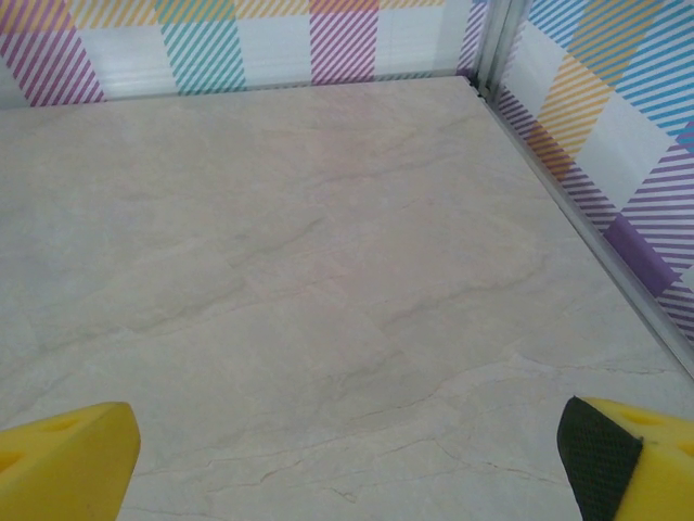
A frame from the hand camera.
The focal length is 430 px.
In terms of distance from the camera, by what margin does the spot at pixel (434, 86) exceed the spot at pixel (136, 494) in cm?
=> about 31.4 centimeters
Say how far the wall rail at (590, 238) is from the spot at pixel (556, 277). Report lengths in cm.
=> about 9.1 centimeters
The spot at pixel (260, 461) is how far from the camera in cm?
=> about 26.6 centimeters
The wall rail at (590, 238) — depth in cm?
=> about 42.2 centimeters
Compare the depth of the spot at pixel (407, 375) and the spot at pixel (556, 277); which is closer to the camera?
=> the spot at pixel (407, 375)
